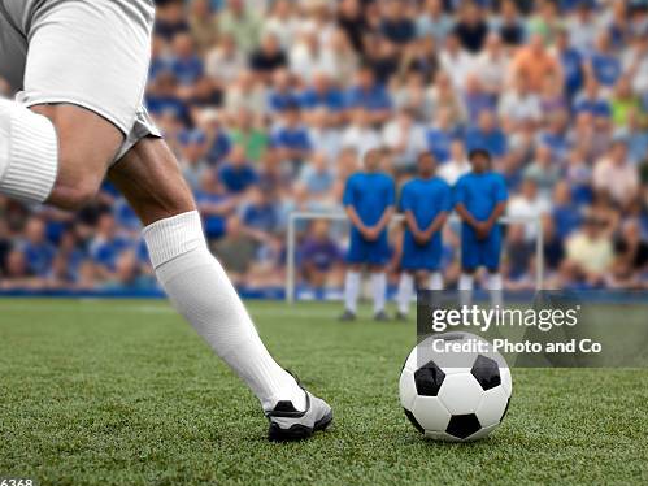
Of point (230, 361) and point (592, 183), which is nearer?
point (230, 361)

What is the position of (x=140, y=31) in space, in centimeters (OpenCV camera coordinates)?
(-41, -48, 212)

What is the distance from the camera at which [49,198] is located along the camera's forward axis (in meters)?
1.91

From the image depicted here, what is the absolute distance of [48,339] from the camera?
5.91 m

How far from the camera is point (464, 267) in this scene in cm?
903

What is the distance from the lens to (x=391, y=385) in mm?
3854

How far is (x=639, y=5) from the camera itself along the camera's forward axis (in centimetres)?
1298

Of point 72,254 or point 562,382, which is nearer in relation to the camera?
point 562,382

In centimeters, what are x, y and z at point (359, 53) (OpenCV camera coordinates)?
(49, -265, 1312)

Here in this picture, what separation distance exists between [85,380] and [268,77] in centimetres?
950

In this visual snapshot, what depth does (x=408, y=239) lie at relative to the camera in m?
9.31

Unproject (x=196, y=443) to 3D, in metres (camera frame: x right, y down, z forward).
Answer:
(-0.35, 0.55, 2.59)

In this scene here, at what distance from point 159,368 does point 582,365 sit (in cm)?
208

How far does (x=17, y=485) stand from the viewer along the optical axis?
2073mm

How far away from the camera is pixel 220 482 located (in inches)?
84.0

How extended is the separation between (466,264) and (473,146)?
322 centimetres

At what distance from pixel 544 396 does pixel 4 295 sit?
9.33 m

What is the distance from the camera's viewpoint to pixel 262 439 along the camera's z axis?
105 inches

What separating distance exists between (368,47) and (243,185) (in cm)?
280

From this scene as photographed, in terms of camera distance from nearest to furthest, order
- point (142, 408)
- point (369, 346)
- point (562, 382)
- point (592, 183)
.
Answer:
point (142, 408), point (562, 382), point (369, 346), point (592, 183)

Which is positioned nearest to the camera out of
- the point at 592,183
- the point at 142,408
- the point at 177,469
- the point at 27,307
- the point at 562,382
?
the point at 177,469

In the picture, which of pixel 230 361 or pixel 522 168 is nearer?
pixel 230 361

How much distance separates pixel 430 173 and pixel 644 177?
3.70 m
